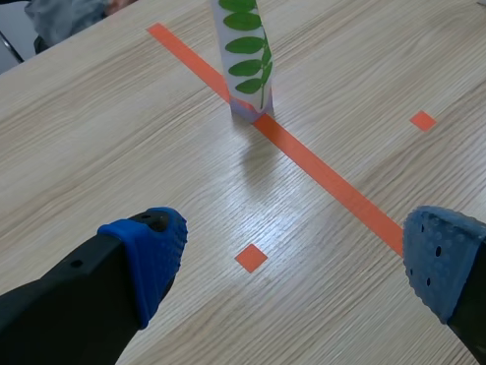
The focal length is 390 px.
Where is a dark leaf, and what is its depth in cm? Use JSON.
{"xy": [248, 87], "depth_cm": 35.1}
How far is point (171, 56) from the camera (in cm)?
45.9
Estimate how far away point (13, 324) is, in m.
0.066
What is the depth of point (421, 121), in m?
0.380
